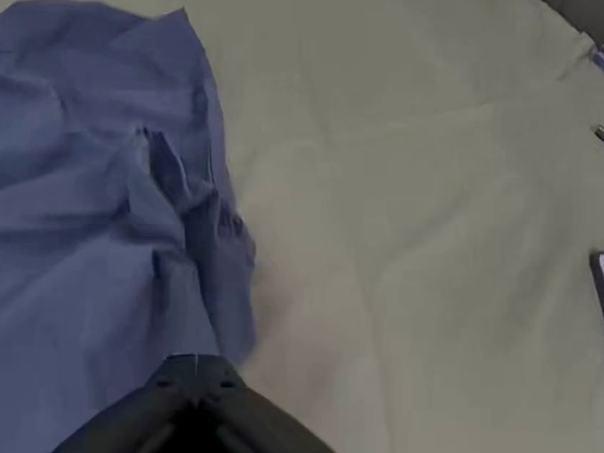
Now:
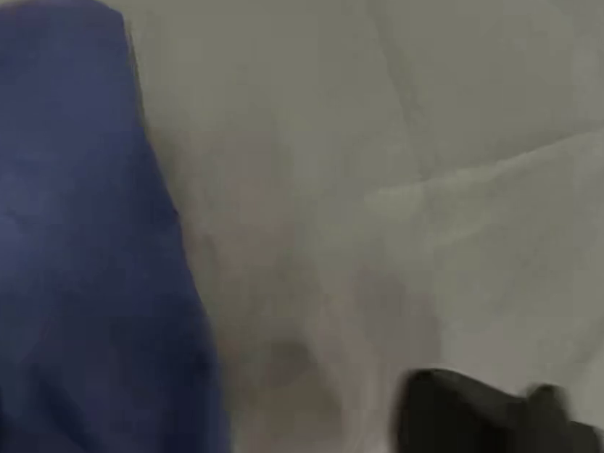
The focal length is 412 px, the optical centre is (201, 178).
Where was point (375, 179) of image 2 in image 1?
[303, 135]
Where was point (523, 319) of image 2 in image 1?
[399, 192]
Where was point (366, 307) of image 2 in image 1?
[300, 181]
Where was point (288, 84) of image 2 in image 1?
[259, 101]
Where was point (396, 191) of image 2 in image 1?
[314, 139]
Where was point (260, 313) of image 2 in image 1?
[248, 183]
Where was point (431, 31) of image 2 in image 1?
[343, 70]
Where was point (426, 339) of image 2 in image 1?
[334, 195]
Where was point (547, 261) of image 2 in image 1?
[416, 167]
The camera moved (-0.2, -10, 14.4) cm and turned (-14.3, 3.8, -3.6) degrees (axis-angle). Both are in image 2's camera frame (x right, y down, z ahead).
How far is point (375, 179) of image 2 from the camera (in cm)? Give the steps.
Match in image 1: (303, 135)
Lens distortion: too large to triangulate
Depth ≈ 13.7 cm
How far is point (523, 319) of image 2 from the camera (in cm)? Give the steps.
Match in image 1: (399, 192)
Lens distortion: too large to triangulate
Depth ≈ 11.6 cm
